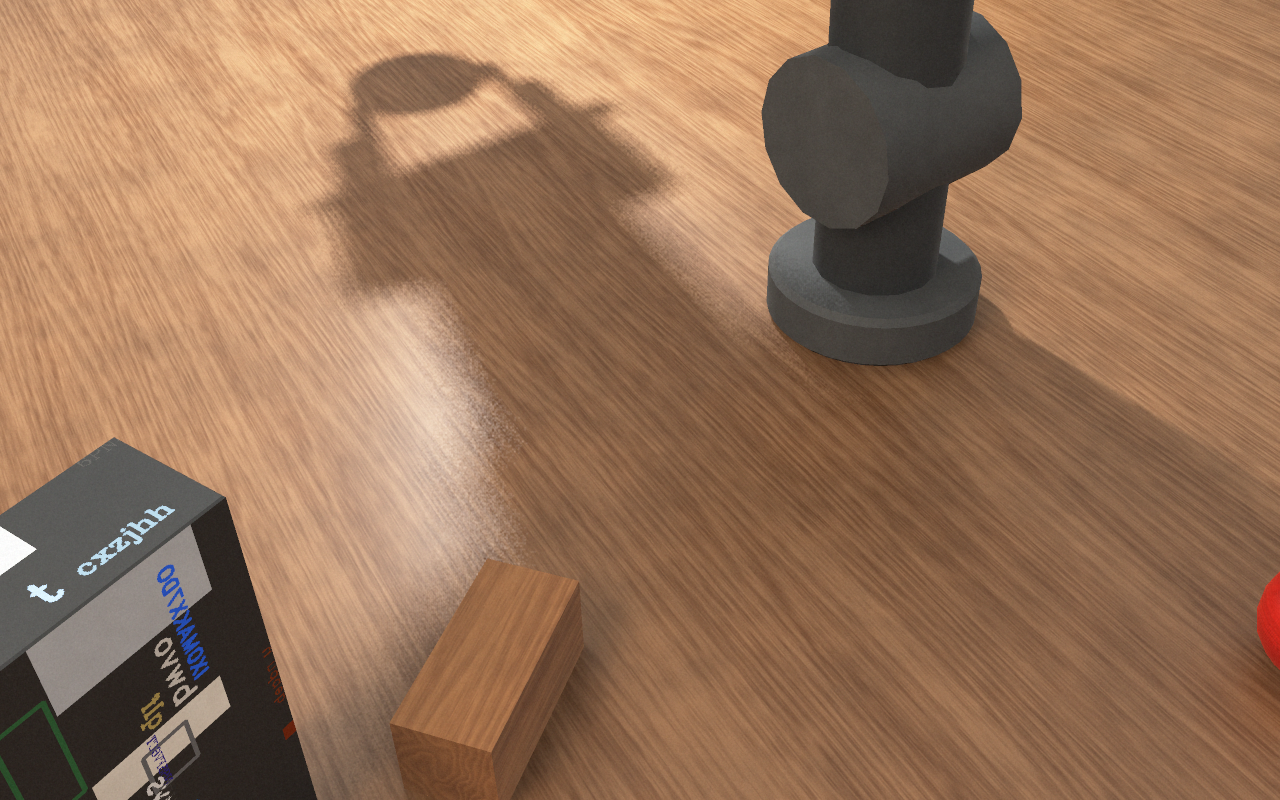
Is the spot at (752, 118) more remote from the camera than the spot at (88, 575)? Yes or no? yes
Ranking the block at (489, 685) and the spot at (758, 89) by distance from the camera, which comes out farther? the spot at (758, 89)
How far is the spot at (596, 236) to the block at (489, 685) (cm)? 42.8 cm
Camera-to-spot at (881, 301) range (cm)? 78.6 cm
